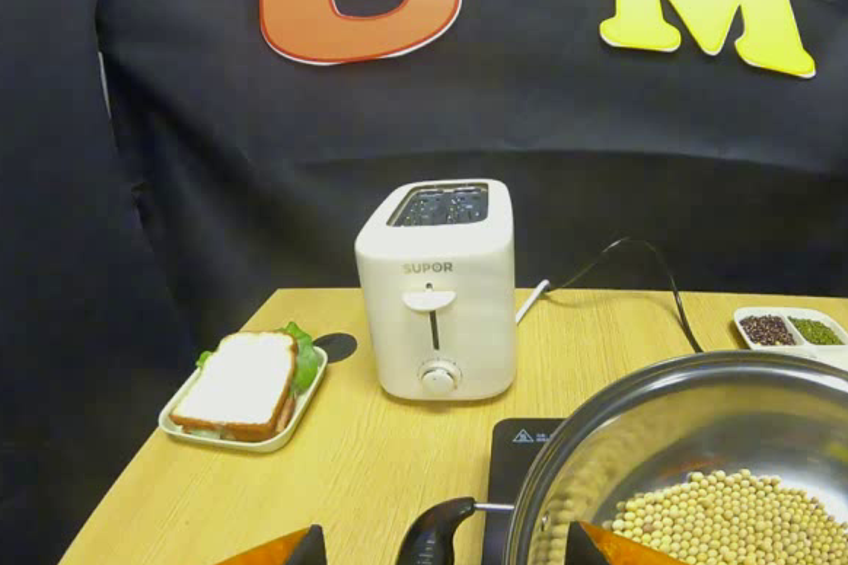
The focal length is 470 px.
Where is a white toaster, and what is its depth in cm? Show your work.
Pixel: (434, 243)
Edges: (364, 291), (514, 288)
Span in the image = sqrt((514 - 364)**2 + (291 - 288)**2) = 150 px
Actual span ~ 10.8 cm
Depth = focal length * actual span / span in the image = 470 * 10.8 / 150 = 33.8 cm
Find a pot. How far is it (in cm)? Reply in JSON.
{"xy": [758, 411], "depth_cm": 21.7}
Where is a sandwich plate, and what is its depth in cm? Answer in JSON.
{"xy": [195, 437], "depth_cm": 32.7}
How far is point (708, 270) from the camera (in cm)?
59.0
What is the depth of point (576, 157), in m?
0.521
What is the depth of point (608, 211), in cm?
55.6
